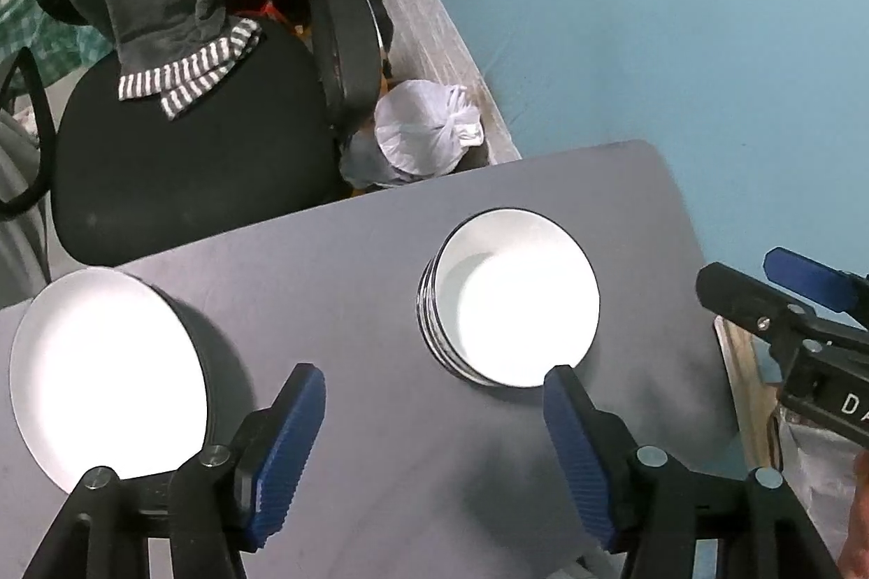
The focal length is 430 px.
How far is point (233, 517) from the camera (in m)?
0.063
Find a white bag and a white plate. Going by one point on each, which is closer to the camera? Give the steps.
White bag: pixel (427, 124), depth ≈ 75.3 cm
White plate: pixel (105, 363), depth ≈ 24.3 cm
Comparison: 24.3 < 75.3
Closer: white plate
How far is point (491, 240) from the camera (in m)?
0.303
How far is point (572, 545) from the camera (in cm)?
31.6
